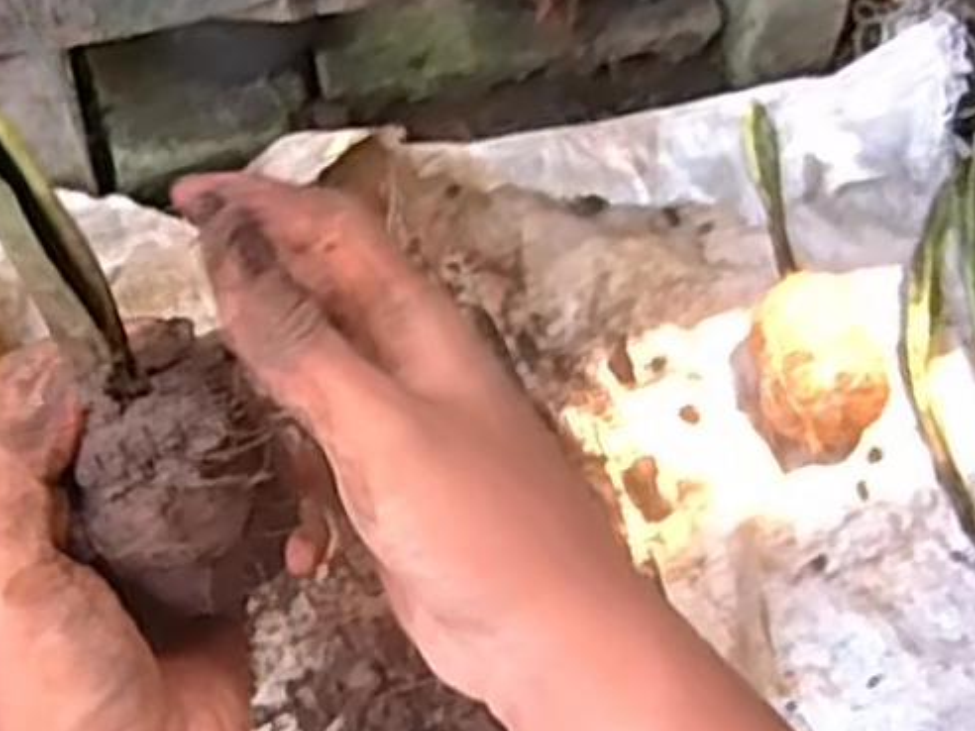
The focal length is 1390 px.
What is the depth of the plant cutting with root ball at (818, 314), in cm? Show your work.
Edge pixels: (758, 102), (823, 464)
True size ≈ 23.6 cm
Size in the image = √((823 − 758)² + (464 − 102)²) = 368 px
Depth = focal length × true size / size in the image = 1390 × 23.6 / 368 = 89.1 cm
